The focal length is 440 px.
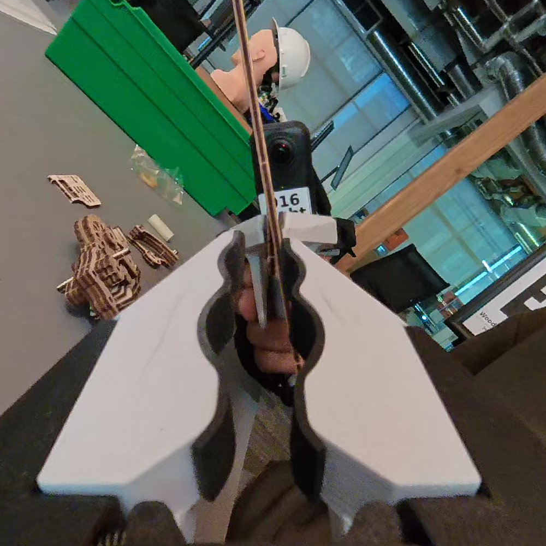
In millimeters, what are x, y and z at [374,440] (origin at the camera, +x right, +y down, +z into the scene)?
(16, 27, 70)

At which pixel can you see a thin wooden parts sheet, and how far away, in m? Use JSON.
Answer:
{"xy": [250, 75], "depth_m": 0.170}

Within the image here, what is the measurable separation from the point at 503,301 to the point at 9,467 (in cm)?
90.7

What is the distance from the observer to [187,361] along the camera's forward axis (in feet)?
0.277

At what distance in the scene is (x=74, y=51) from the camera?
48.1 centimetres

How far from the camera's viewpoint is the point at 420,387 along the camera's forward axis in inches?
3.13

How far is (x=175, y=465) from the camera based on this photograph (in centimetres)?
6.6

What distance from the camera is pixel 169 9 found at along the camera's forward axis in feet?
10.017

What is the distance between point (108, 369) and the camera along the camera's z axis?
3.25 inches

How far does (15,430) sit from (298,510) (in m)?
0.234

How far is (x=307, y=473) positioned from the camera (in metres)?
0.075

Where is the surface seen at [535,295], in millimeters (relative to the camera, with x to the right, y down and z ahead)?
(485, 45, 813)

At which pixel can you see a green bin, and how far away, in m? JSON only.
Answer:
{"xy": [149, 96], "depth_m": 0.511}

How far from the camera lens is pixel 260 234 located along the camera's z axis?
200 mm
